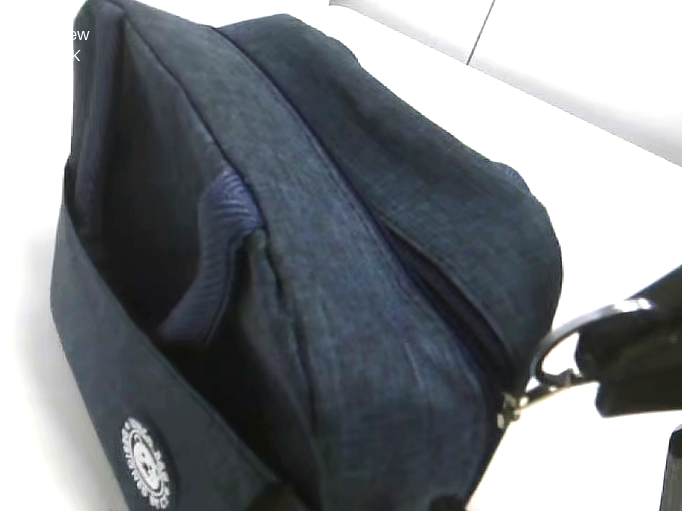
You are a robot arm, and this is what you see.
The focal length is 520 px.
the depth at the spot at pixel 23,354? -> 0.241 meters
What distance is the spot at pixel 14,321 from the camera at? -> 0.248 meters
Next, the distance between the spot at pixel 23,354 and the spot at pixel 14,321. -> 0.017 meters
